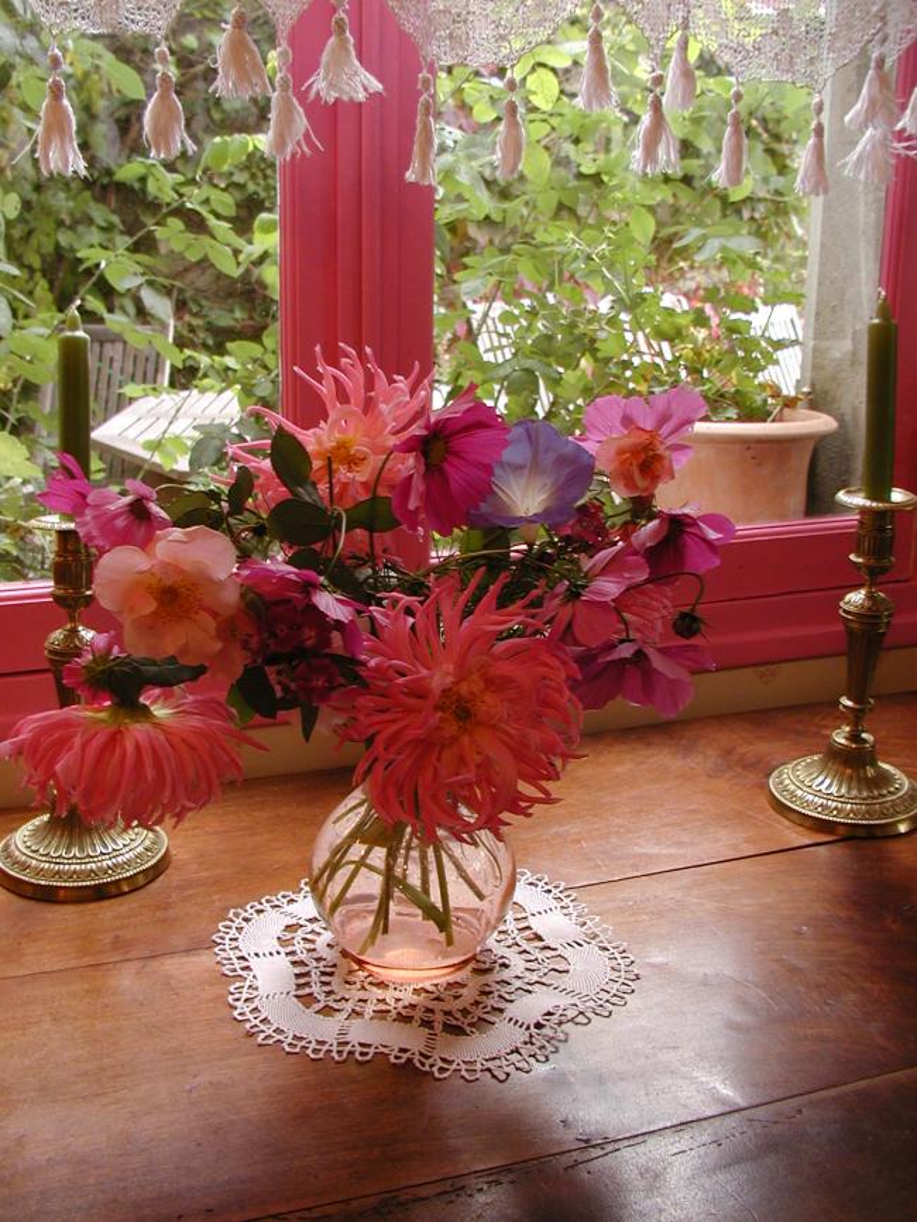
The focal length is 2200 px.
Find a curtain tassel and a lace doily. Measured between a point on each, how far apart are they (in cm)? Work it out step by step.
Curtain tassel: at (58, 127), depth ≈ 144.9 cm
Lace doily: at (438, 1015), depth ≈ 130.3 cm
Gap across the image ≈ 61.1 cm
Depth gap = 144.9 - 130.3 = 14.6 cm
Straight-line distance = √(gap across the image² + depth gap²) = √(61.1² + 14.6²) = 62.8 cm
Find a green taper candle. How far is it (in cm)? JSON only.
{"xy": [881, 402], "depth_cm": 153.7}
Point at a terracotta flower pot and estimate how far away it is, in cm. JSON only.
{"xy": [749, 467], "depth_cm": 182.7}
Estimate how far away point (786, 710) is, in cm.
182.9
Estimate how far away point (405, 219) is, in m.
1.614
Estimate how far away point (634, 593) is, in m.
1.171
